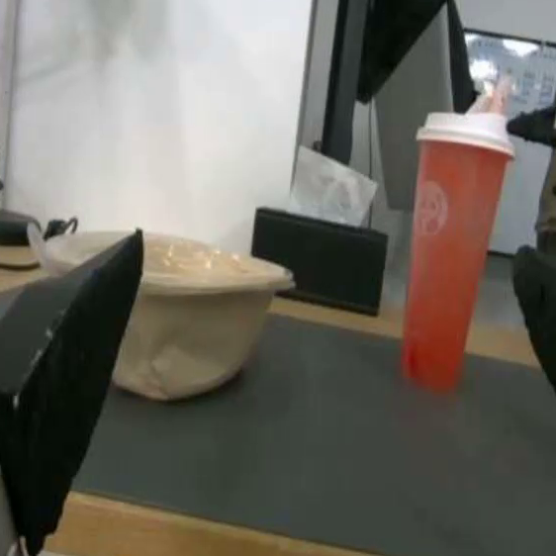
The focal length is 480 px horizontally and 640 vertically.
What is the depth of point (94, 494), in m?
0.227
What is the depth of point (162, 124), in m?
0.871
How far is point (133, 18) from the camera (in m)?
0.864
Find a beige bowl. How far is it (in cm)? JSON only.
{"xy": [199, 314], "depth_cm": 29.5}
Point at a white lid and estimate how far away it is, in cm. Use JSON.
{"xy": [476, 129], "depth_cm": 41.1}
